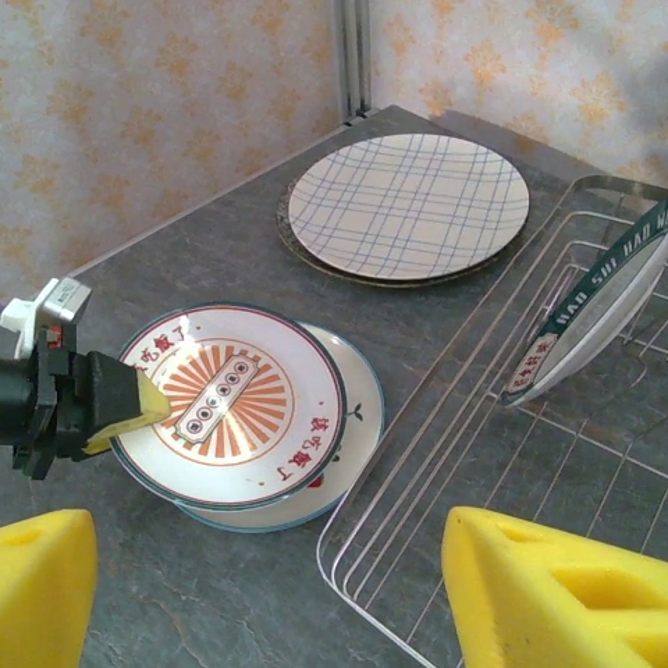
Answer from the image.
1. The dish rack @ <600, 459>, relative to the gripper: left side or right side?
right
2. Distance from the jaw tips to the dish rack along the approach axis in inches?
9.9
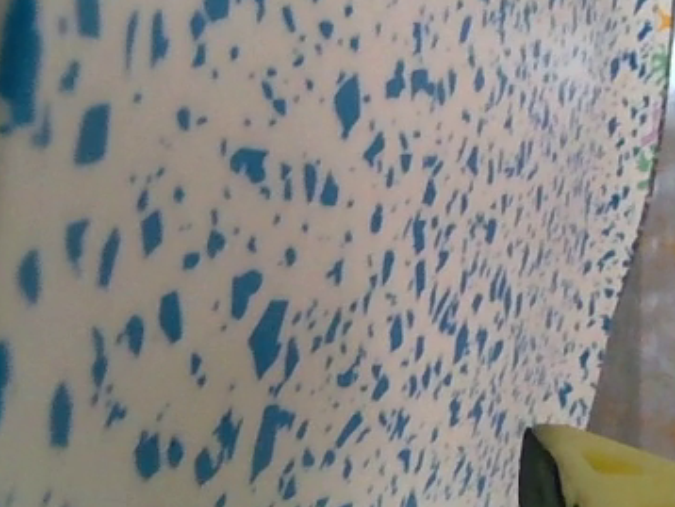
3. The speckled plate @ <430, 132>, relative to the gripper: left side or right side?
right
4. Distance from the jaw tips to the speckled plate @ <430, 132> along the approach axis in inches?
2.0
